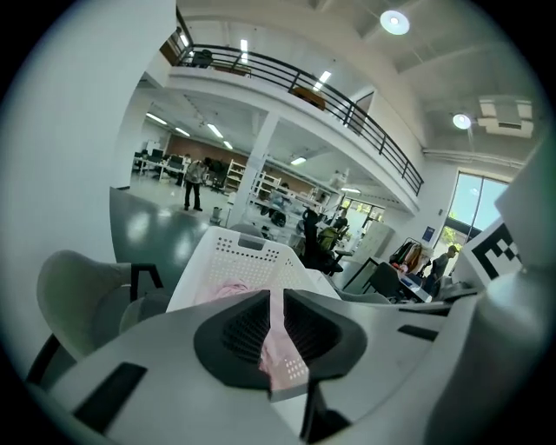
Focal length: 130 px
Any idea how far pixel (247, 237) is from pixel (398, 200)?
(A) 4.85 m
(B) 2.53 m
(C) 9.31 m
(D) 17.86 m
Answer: A
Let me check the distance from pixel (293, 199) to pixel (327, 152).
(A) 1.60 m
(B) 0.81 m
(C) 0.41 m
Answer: A
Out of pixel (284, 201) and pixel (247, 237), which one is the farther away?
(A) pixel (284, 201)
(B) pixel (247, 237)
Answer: A
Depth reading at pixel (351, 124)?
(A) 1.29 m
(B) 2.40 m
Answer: B
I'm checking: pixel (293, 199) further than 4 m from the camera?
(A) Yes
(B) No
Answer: B
